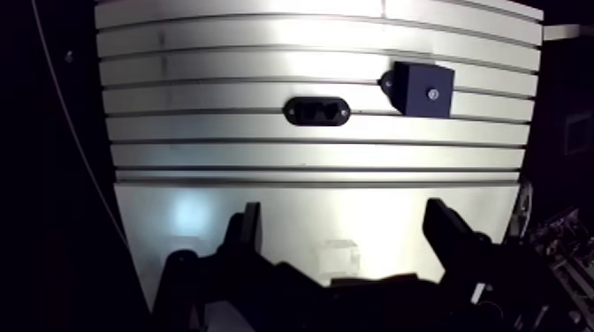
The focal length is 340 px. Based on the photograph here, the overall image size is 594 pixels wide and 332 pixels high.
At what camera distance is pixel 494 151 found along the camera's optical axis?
556 millimetres

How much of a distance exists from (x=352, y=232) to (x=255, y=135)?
25.3 cm

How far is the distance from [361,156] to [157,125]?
34.7 cm

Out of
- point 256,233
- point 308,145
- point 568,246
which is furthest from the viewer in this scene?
point 568,246

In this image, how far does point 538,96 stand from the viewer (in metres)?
1.437

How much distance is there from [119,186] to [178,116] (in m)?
0.176

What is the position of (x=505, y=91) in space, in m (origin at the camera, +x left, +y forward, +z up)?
(-0.401, 0.509, 0.142)

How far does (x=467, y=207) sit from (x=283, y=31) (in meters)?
0.470

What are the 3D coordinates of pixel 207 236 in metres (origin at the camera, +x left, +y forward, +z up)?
(0.142, 0.609, -0.124)

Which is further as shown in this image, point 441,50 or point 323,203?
point 323,203

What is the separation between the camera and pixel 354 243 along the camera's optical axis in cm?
62.4

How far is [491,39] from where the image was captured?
0.476m

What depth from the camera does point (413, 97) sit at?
0.451 meters

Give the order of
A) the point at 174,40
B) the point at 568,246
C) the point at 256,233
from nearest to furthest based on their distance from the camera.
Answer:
the point at 256,233 → the point at 174,40 → the point at 568,246

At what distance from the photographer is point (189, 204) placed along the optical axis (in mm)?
582

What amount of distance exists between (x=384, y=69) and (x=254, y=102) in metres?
0.214

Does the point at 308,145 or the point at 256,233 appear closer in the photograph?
the point at 256,233

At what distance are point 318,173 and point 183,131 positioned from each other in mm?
238

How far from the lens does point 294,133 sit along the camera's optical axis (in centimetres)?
54.7

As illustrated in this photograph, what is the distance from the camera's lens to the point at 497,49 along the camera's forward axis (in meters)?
0.480

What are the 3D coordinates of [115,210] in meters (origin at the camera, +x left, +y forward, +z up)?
(0.333, 0.607, -0.081)

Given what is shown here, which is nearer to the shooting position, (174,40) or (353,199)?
(174,40)

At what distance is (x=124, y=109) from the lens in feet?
1.730
